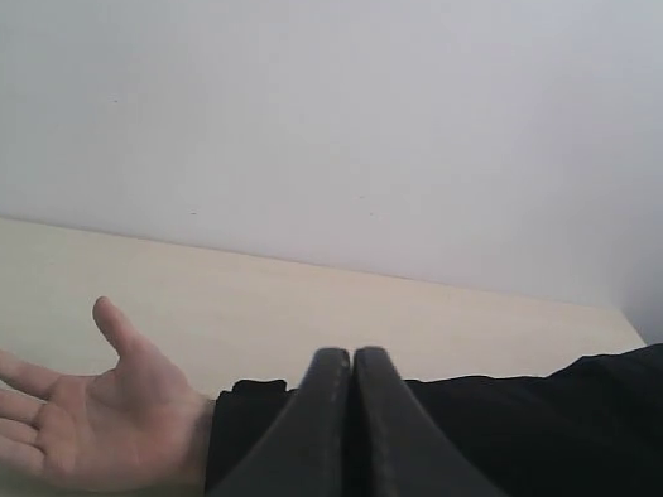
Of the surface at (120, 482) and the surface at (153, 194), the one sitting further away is the surface at (153, 194).
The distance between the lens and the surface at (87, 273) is 26.3 in.
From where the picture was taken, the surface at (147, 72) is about 25.1 in away.
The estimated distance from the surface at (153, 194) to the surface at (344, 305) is 9.9 in.
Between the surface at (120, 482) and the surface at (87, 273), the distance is 14.0 in.
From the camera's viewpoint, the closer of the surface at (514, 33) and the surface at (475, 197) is the surface at (514, 33).
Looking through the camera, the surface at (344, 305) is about 27.4 in away.
